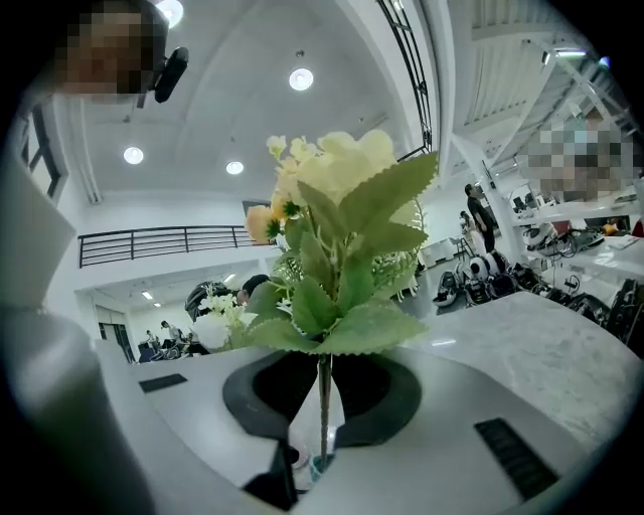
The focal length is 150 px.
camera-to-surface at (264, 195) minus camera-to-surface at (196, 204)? 6.8 feet.
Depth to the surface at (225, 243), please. 13.8 feet.
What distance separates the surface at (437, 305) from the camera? 6.2 feet.
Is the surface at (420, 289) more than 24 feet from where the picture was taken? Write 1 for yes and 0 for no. 0
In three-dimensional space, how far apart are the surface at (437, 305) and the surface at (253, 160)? 19.6 feet.
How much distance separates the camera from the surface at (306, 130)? 12.8 feet.
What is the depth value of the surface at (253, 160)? 13.5 feet.
